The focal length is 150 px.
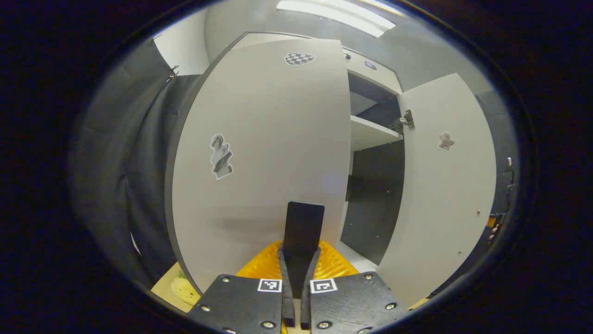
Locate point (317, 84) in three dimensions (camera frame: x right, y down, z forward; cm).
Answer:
(3.3, -14.3, 18.8)

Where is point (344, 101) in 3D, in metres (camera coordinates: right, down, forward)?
(0.073, -0.113, 0.193)

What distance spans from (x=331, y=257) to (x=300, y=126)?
16.2 cm

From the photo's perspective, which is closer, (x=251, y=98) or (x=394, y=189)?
(x=251, y=98)

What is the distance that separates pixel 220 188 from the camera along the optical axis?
146mm

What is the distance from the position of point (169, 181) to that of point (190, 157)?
0.149 ft

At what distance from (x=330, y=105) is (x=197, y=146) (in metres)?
0.18

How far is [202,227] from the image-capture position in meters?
0.14

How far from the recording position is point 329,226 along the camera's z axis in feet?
0.55

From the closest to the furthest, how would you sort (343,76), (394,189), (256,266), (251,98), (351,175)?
1. (256,266)
2. (251,98)
3. (343,76)
4. (394,189)
5. (351,175)

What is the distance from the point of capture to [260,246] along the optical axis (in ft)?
0.49

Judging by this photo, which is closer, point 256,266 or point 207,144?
point 256,266

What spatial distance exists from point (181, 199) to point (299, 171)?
0.474 feet

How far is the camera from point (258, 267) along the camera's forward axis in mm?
88

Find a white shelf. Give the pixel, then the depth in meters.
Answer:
[370, 134], 0.331 meters

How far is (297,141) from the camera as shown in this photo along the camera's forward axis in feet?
0.56

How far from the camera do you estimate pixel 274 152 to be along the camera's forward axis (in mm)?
165

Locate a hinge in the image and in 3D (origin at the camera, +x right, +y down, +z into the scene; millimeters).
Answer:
(406, 119), at (285, -141, 282)

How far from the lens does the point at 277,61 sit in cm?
18.0
